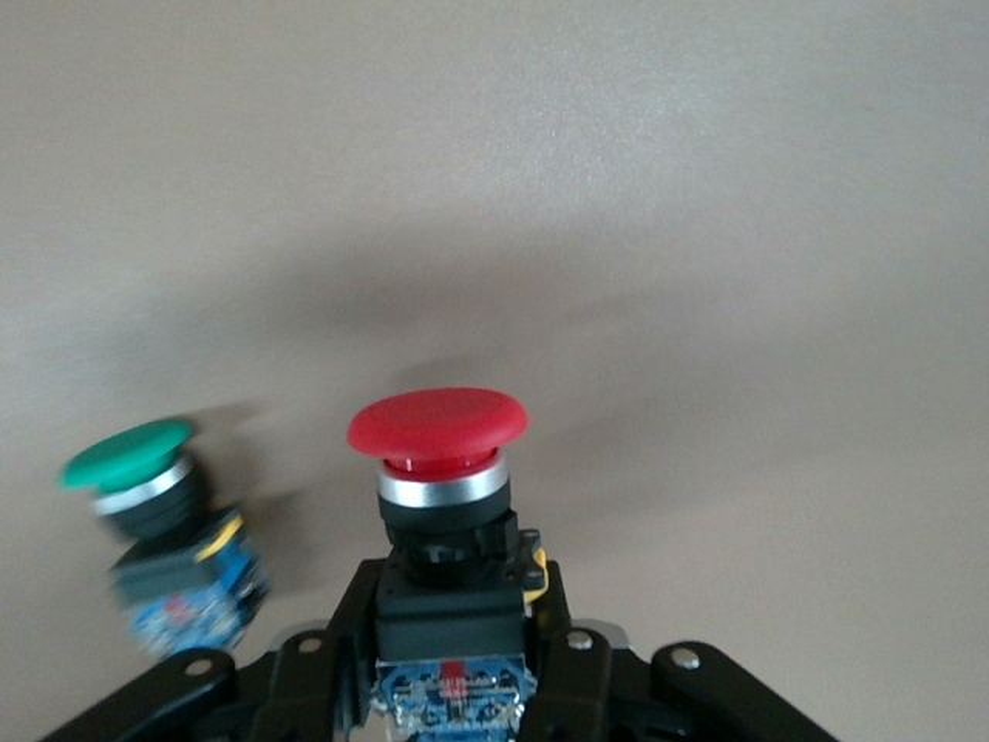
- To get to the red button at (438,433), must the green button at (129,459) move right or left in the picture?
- right
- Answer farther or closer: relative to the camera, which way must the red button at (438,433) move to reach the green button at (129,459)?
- farther
